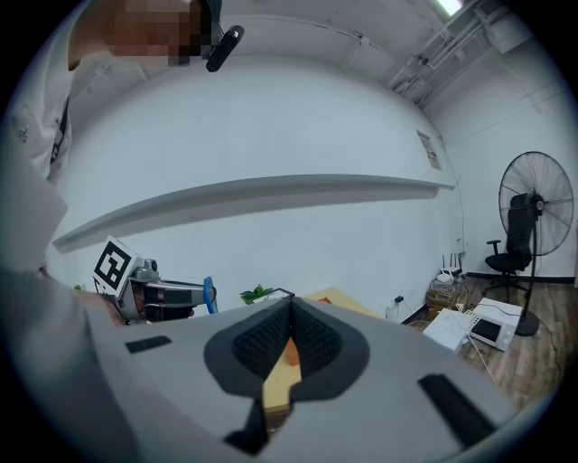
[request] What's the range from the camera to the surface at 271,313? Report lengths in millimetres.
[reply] 84 mm
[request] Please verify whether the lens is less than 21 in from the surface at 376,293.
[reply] No
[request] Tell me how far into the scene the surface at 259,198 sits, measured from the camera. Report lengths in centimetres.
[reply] 86 cm
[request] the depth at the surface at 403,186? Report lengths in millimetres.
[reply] 1162 mm
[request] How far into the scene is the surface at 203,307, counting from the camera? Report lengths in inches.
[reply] 30 in
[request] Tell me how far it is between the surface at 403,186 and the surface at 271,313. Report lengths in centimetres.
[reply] 170 cm
